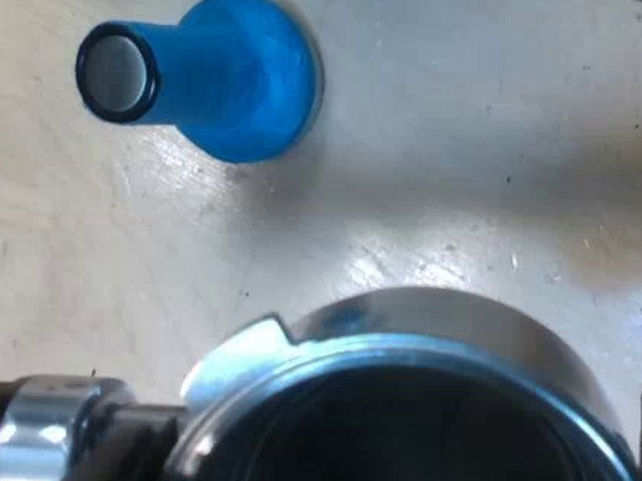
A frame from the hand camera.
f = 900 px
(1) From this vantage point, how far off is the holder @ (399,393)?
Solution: 12.2 cm
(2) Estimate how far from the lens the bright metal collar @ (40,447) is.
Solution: 14.0 cm
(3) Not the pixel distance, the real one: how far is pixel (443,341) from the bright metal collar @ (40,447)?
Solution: 7.3 cm
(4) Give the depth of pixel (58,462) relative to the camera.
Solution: 13.8 cm
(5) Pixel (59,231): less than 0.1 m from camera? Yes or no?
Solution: No
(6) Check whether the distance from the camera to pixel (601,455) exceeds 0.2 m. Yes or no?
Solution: No
